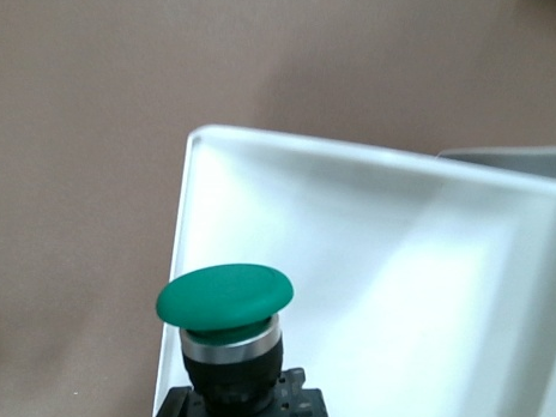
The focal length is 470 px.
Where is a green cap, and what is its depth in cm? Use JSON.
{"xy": [221, 297], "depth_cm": 13.1}
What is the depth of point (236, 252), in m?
0.22
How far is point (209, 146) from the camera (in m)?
0.20
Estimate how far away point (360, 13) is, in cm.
28.8
